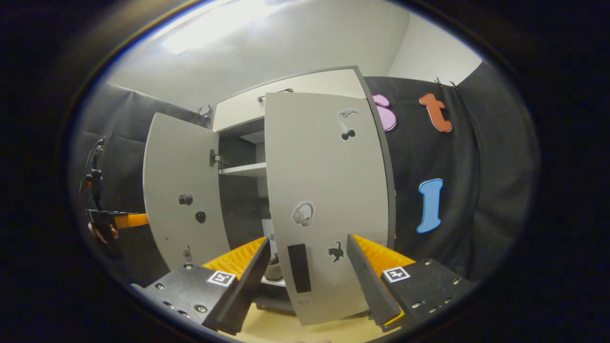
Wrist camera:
distance camera the spot at column 258, row 116
In millimetres, please. Roughly is fine. Digits only.
392

How far away does the spot at column 243, row 260 sit from the point where this was shot? In millimetres, please. Roughly is fine. Digits only.
96

Can you tell me whether the spot at column 305, row 62 or the spot at column 419, row 203 is closer to the camera?
spot at column 419, row 203

Camera-to-spot at column 405, row 143 range? In millimetres, please. Roughly is fine. Digits only.
566

The spot at column 305, row 62 is how far from the spot at column 243, row 260? In millimetres, please. Roughly is fine. Digits only.
1917

